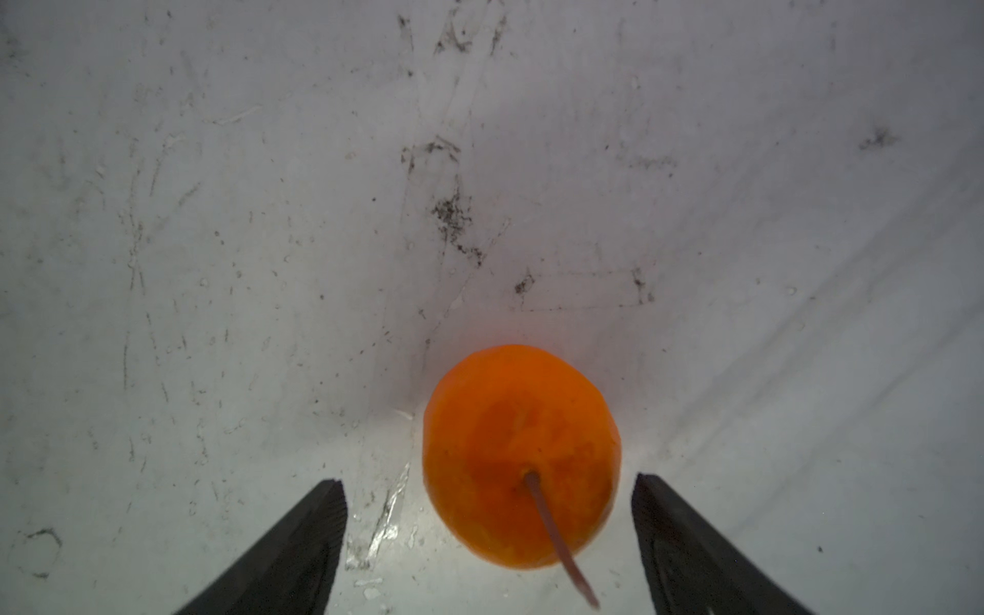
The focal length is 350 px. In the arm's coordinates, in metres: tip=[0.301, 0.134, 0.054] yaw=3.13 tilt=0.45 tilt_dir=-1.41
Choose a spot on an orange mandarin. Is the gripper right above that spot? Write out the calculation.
Orange mandarin: at (522, 453)
Where the gripper would land: (481, 494)
Gap right in the image: about 0.011 m
Gap up in the image: about 0.012 m
Image right, in the arm's axes = (cos(yaw), sin(yaw)) = (cos(3.13), sin(3.13)) = (-1.000, 0.012)
Image up, in the arm's axes = (-sin(yaw), cos(yaw)) = (-0.012, -1.000)
Move = gap right * image right + gap up * image up = 0.011 * (-1.000, 0.012) + 0.012 * (-0.012, -1.000) = (-0.011, -0.012) m
Goal = tip + move = (0.301, 0.134) + (-0.011, -0.012) = (0.290, 0.122) m
Length of the move = sqrt((-0.011)^2 + (-0.012)^2) = 0.016 m
Lined up (within 0.02 m)? 0.016 < 0.02, so yes
